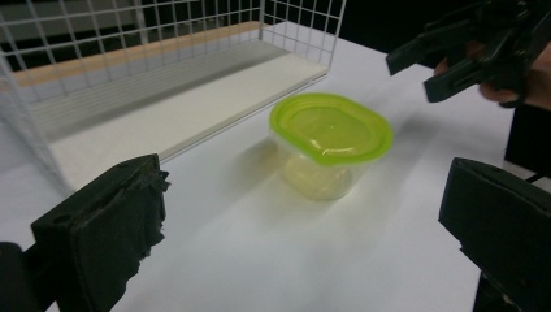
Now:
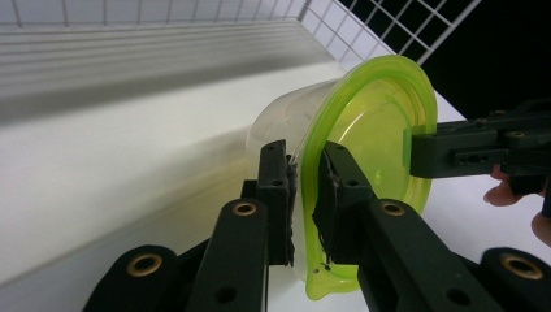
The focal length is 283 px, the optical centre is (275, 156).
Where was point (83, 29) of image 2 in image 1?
[138, 75]
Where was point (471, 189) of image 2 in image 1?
[416, 97]
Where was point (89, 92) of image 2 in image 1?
[152, 97]
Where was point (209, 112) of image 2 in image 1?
[216, 92]
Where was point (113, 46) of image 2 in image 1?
[155, 78]
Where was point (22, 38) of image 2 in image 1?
[113, 85]
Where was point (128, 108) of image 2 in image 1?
[173, 99]
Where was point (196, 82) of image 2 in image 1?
[205, 82]
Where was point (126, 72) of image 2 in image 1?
[166, 86]
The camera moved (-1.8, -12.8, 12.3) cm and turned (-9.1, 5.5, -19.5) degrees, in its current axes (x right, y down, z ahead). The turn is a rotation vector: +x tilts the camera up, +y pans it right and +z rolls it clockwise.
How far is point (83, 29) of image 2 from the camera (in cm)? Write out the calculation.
Match in image 1: (138, 75)
Lens distortion: small
Without the rotation = (138, 75) rotated by (9.1, -5.5, 19.5) degrees = (139, -34)
Disparity in y = -34 − 29 = -63 px
Pixels from centre = -34 − 156 = -190 px
Depth = (focal length × move down − pixels from centre × move ahead) / disparity = (283 × (-12.8) − (-190) × 12.3) / (-63) = (-3622.4 − (-2337)) / (-63) = -1285.4 / (-63) = 20.4 cm
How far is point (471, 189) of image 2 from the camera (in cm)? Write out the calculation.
Match in image 1: (416, 97)
Lens distortion: small
Without the rotation = (416, 97) rotated by (9.1, -5.5, 19.5) degrees = (407, 99)
Disparity in y = 99 − 189 = -90 px
Pixels from centre = 99 − 156 = -57 px
Depth = (focal length × move down − pixels from centre × move ahead) / disparity = (283 × (-12.8) − (-57) × 12.3) / (-90) = (-3622.4 − (-701.1)) / (-90) = -2921.3 / (-90) = 32.5 cm
